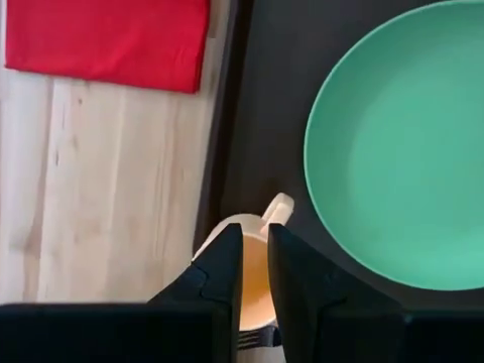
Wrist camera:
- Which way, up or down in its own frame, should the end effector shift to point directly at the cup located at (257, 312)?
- down
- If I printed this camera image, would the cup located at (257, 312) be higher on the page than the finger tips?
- no
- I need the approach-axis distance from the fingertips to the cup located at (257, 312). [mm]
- roughly 130 mm
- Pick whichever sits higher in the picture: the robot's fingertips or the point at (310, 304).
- the robot's fingertips
